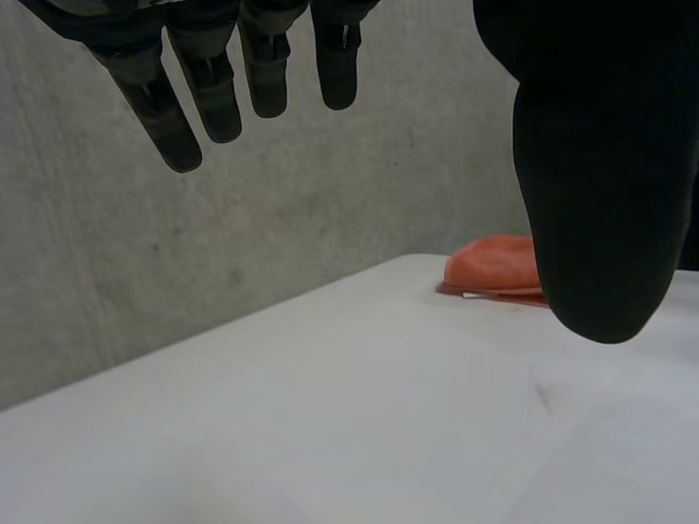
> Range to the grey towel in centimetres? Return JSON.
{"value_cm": null}
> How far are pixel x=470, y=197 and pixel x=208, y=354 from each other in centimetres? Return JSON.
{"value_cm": 83.4}
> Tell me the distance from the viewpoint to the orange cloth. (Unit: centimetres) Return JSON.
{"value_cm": 61.2}
